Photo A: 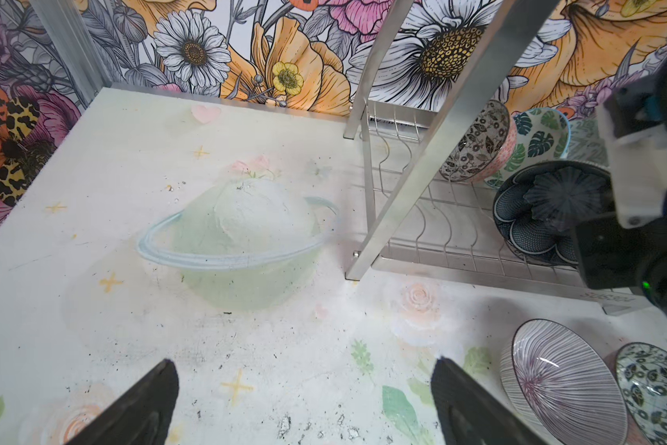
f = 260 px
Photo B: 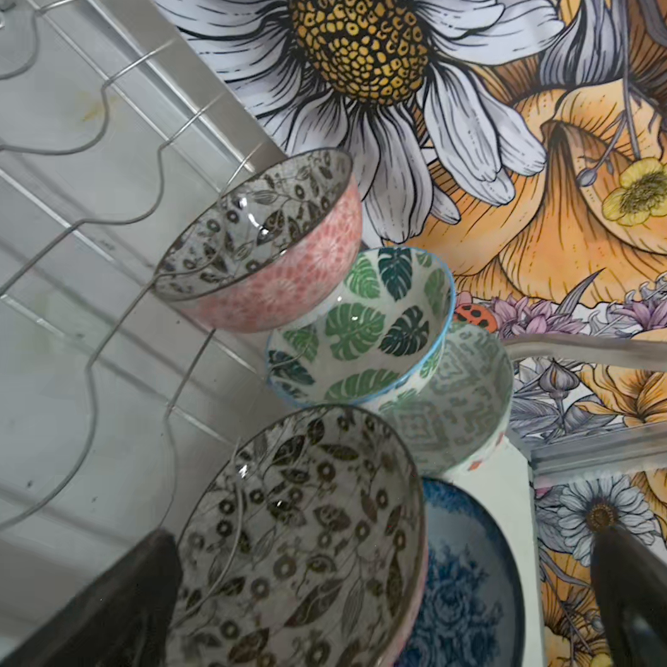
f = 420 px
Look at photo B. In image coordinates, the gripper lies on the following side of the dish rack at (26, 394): right.
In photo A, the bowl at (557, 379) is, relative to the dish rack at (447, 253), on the right.
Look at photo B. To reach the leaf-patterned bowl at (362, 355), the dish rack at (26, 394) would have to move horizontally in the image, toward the right.
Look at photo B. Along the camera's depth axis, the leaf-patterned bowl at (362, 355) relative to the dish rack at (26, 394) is farther.
